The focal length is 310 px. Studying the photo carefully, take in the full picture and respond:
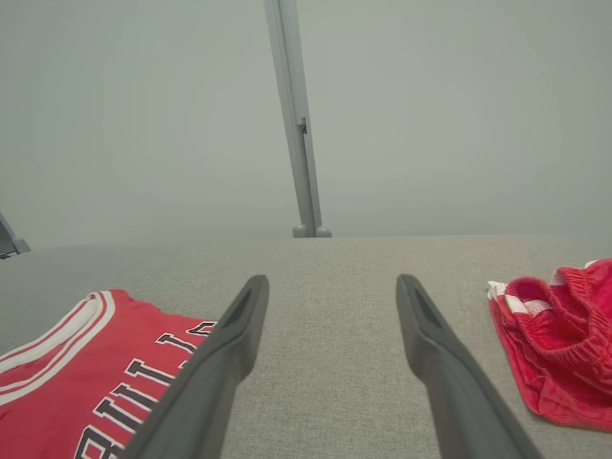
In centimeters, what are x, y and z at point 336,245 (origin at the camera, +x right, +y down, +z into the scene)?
(4.5, 2.4, 46.3)

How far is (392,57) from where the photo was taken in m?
0.616

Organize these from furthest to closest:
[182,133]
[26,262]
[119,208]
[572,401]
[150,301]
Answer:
[119,208]
[182,133]
[26,262]
[150,301]
[572,401]

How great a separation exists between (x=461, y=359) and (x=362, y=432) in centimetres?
17.7

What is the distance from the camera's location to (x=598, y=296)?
0.831 ft

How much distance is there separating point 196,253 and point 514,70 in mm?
650

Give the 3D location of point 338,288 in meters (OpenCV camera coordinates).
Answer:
(0.037, 0.068, 0.357)

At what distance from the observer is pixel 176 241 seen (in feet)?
3.127

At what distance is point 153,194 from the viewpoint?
2.942 feet

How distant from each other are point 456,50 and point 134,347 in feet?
2.237

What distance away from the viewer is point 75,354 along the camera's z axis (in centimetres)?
27.0

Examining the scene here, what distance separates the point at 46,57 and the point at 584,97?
1167mm

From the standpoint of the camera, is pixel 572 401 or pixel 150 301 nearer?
pixel 572 401

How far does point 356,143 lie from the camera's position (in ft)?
2.301

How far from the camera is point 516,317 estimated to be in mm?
254

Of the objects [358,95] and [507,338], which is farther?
[358,95]

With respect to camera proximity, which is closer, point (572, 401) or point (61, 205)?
point (572, 401)

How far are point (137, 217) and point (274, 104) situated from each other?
533 mm

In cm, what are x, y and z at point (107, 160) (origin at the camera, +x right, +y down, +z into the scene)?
(-53.0, -18.1, 88.0)

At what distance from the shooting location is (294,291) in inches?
14.12

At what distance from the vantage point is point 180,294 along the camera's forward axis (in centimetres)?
38.4

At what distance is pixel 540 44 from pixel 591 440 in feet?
2.087

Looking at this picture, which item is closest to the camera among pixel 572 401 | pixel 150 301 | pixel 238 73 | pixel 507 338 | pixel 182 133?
pixel 572 401
